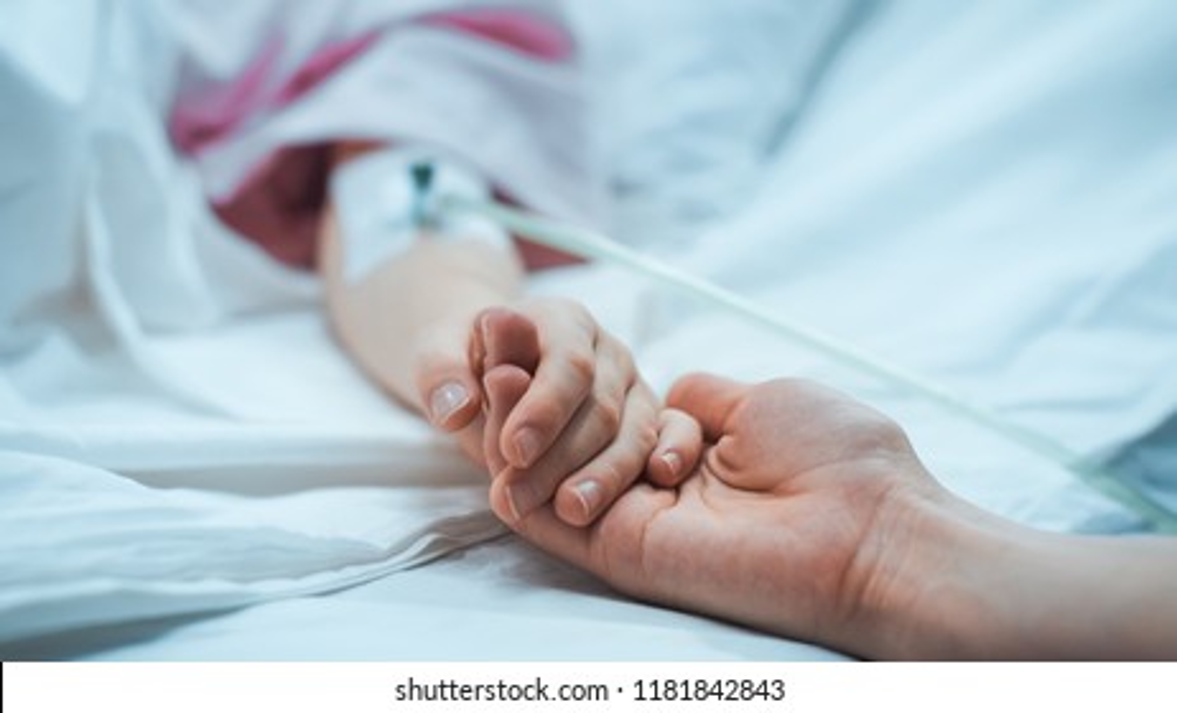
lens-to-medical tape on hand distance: 62.7 cm
